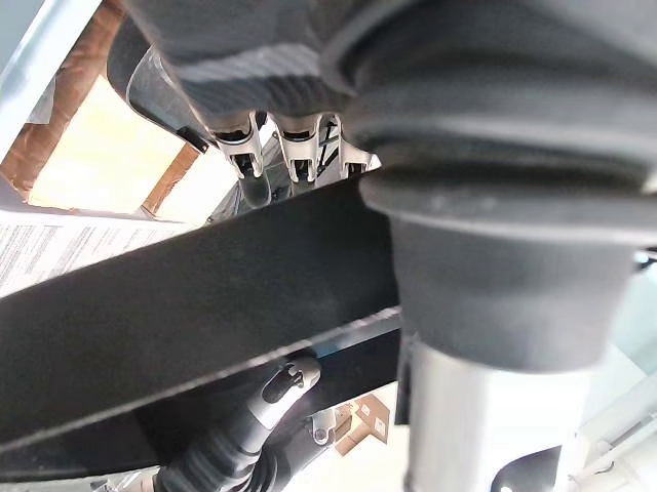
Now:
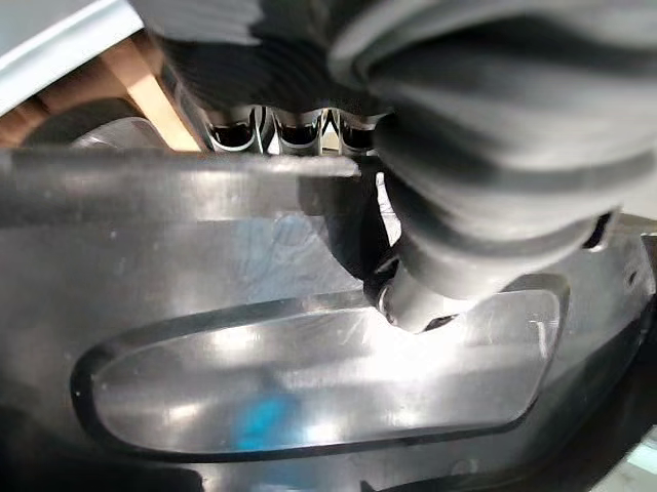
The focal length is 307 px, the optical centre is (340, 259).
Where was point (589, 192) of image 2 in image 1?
moved
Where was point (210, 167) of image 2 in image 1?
moved
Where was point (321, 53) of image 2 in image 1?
on the gripper
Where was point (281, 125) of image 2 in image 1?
on the gripper
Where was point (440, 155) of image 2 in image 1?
on the gripper
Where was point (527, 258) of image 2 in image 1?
moved
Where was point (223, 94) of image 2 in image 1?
on the gripper
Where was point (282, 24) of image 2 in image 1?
on the gripper
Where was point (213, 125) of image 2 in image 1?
on the gripper
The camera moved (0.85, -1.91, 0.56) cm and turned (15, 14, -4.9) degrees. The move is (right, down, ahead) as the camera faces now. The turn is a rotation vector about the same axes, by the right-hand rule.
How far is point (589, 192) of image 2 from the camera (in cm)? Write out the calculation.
Same point in image 1: it moved, so can't triangulate
Depth ≈ 4.8 cm
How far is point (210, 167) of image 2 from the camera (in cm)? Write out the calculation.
Same point in image 1: it moved, so can't triangulate
Depth ≈ 8.9 cm
